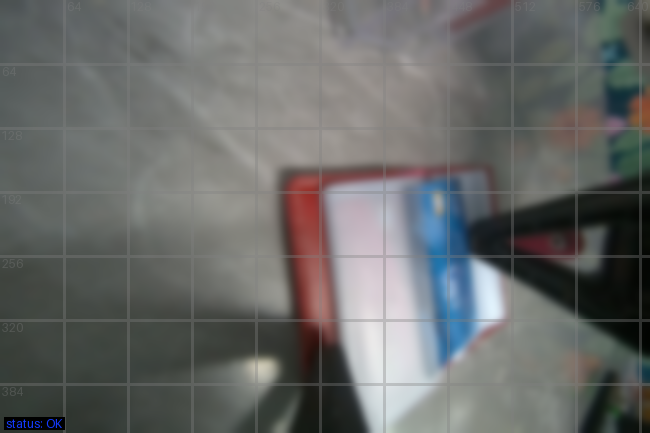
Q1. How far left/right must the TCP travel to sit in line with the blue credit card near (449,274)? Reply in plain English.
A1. Lining my fingers up with the blue credit card near (449,274) takes a sideways move of 62 mm right.

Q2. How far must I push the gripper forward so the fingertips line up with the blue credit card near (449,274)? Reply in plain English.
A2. Moving straight along its axis, the tool tip reaches the level of the blue credit card near (449,274) after 45 mm.

